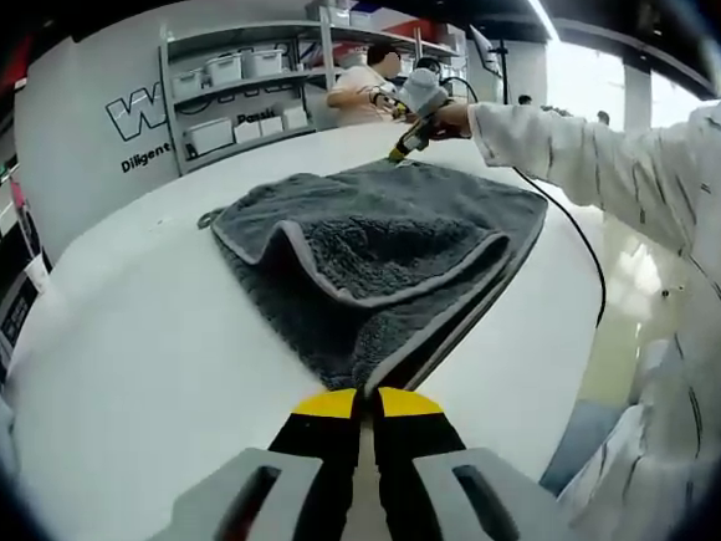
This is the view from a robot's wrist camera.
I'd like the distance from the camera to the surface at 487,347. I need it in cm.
14 centimeters.
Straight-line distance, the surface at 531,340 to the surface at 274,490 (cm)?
16 centimeters.
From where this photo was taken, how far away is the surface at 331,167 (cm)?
50 centimeters.
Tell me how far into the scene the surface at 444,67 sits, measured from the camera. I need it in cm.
347 centimeters.
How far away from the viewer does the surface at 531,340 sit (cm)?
14 centimeters.
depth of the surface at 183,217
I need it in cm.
40 centimeters.
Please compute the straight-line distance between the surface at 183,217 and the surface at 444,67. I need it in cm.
499 centimeters.
